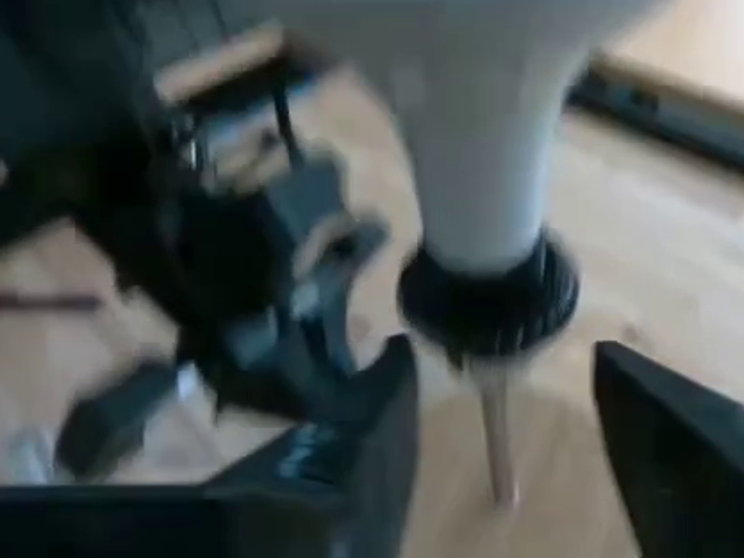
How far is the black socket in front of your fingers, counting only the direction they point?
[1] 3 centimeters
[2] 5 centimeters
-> 2
